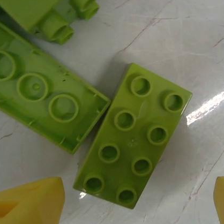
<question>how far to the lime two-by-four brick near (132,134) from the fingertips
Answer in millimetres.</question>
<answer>Looks like 24 mm.</answer>
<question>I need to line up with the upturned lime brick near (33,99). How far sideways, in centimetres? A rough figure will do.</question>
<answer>Estimate: 5 cm left.</answer>
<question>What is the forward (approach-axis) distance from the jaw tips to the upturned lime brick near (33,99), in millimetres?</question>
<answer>Roughly 18 mm.</answer>
